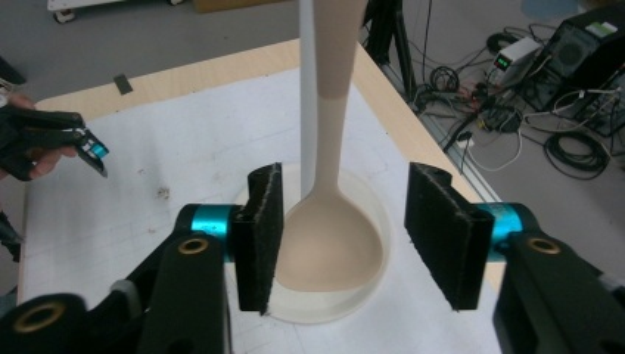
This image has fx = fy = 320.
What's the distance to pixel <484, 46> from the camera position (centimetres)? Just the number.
172
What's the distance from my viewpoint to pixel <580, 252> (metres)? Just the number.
1.11
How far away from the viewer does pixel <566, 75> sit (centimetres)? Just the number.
128
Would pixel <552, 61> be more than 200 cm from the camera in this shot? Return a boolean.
False
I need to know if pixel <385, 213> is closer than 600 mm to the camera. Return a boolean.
True
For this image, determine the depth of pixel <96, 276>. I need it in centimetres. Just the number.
37
